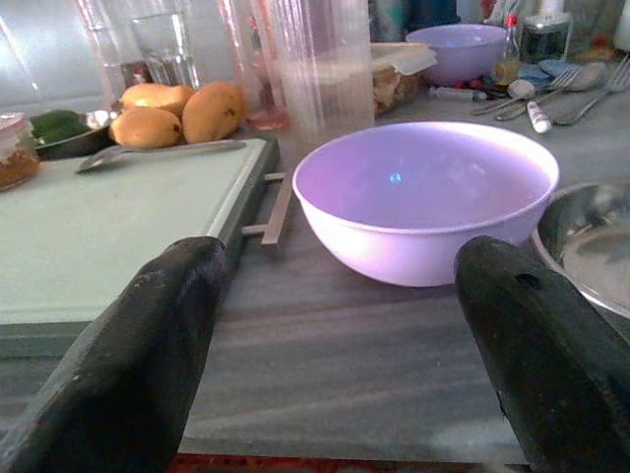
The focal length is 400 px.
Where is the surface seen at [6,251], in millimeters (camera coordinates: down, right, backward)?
(13, -227, -290)

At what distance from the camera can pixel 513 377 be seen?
73 millimetres

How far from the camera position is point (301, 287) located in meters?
0.24

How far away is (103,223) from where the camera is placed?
31.1cm

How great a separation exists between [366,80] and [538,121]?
0.562 ft

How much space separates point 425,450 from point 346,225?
3.87 inches

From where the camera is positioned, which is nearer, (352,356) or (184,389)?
(184,389)

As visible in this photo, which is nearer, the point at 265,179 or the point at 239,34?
the point at 265,179

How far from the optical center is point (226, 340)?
214 mm

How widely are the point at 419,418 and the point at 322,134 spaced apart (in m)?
0.28

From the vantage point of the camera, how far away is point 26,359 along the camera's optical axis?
22.3 centimetres

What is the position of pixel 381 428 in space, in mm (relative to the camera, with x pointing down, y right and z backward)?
(80, 25, -164)

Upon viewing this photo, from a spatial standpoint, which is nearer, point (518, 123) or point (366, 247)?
point (366, 247)

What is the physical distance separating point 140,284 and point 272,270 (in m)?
0.19

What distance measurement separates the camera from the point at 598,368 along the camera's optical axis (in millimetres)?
55

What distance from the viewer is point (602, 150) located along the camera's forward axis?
1.110 feet

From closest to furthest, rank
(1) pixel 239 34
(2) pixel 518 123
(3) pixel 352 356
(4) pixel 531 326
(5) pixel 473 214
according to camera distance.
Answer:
(4) pixel 531 326, (3) pixel 352 356, (5) pixel 473 214, (2) pixel 518 123, (1) pixel 239 34

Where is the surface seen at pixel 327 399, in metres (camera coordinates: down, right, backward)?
(0.073, 0.004, -0.178)

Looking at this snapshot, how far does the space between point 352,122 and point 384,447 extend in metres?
0.31

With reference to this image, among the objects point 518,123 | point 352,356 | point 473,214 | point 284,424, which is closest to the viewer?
point 284,424

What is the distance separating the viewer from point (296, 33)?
0.34 meters

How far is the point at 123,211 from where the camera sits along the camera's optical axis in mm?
323

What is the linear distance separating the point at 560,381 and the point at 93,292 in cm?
24.1
